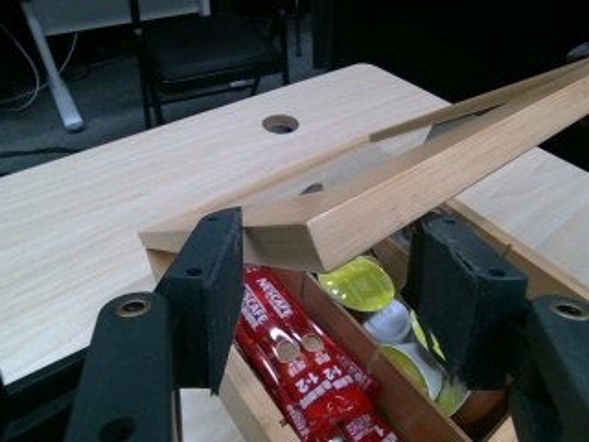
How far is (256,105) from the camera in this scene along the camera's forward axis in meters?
0.574

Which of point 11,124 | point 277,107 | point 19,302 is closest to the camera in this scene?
point 19,302

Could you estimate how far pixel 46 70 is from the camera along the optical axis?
1.720 meters

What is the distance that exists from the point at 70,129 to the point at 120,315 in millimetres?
1796

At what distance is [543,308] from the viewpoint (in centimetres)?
6.4

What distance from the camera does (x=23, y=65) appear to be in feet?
5.777

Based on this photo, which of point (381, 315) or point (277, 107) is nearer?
point (381, 315)

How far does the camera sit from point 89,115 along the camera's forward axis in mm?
1697

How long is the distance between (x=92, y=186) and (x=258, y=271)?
0.245 m

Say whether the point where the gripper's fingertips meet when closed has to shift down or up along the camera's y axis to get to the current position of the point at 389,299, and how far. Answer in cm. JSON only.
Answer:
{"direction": "down", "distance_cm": 4.4}

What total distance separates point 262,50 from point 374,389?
3.847 feet

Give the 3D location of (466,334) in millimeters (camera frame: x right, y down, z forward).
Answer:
(30, 20, 70)

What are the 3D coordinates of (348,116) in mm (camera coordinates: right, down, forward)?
(76, -146, 562)

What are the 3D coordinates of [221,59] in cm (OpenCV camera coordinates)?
(-21.3, -47.2, 116.8)

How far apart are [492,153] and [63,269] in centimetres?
36.2

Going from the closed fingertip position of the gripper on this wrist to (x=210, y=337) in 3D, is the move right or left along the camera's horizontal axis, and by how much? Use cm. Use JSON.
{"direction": "left", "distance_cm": 2.5}

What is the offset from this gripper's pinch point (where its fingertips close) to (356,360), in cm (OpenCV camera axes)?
(3.0, 8.1, 14.2)

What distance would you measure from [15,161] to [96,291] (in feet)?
4.662

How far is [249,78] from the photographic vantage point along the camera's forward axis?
1.212 m

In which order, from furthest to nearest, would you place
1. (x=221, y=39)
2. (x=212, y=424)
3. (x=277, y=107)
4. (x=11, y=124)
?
(x=11, y=124), (x=221, y=39), (x=277, y=107), (x=212, y=424)

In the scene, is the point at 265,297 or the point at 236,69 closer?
the point at 265,297

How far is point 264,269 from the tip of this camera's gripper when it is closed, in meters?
0.197

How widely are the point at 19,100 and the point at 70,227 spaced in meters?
1.758

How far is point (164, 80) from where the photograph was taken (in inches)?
43.79

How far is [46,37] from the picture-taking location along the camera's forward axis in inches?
68.54

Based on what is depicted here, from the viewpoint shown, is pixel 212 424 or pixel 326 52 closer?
pixel 212 424

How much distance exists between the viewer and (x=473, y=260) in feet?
0.234
